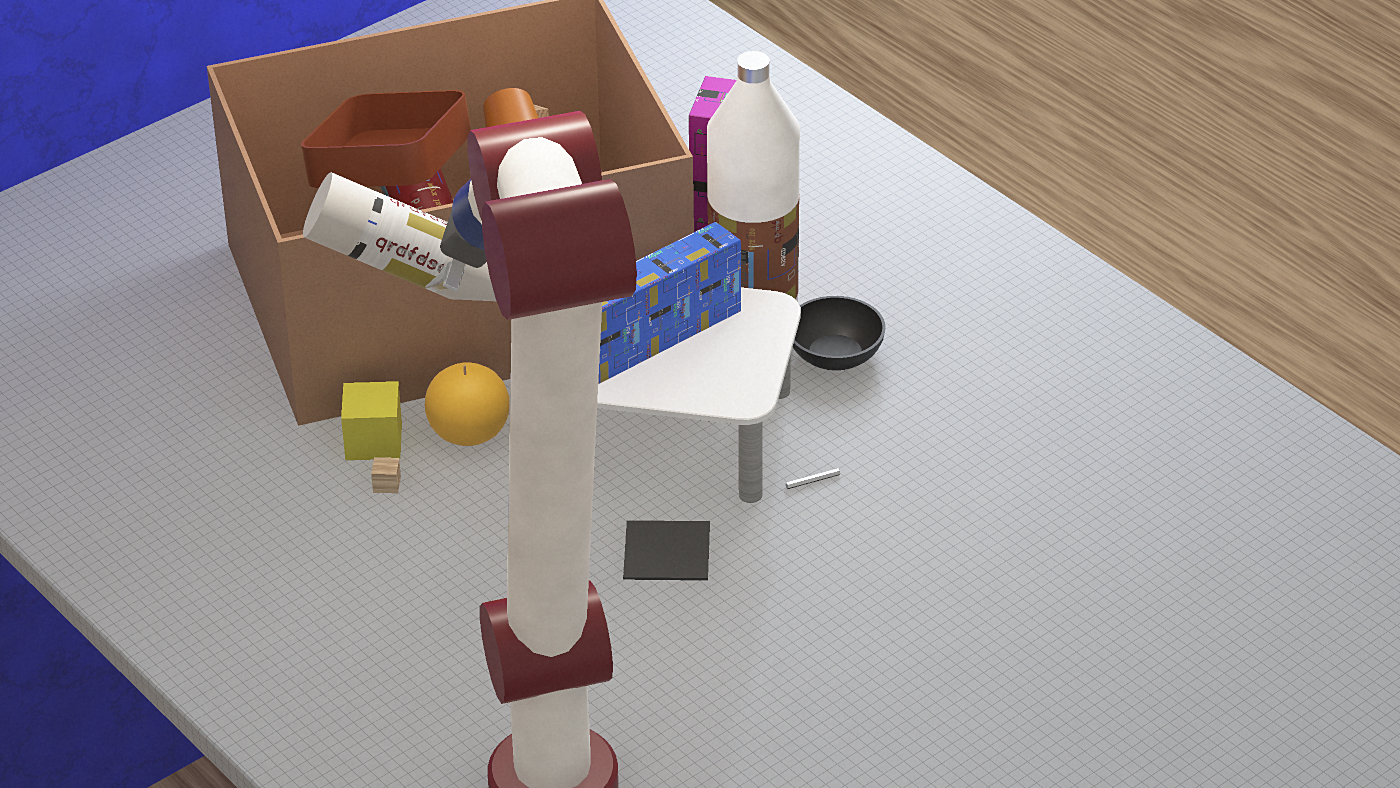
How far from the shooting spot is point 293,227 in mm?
3574

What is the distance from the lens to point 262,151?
3.503 m

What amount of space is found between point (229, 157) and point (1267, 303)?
2.004 metres

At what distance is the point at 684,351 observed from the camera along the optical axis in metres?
3.257

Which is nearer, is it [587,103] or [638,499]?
[638,499]

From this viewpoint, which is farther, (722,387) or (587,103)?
(587,103)

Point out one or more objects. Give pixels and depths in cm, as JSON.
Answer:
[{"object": "tile", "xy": [666, 550], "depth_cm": 320.4}, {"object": "cube", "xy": [386, 475], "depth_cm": 325.9}]

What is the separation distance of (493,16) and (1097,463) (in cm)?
75.4

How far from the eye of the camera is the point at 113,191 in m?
3.638

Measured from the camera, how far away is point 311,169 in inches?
131.45

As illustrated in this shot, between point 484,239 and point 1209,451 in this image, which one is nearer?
point 484,239

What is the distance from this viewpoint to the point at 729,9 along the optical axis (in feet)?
18.200

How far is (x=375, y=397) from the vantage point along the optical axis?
10.822ft

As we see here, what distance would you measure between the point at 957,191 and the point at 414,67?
0.576 metres

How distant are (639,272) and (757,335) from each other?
138mm

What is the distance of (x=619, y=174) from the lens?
3.287 metres

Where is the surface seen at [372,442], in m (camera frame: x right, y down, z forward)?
(-0.308, 0.046, 3.296)

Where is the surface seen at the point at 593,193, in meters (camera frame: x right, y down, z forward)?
(-0.074, -0.140, 2.448)
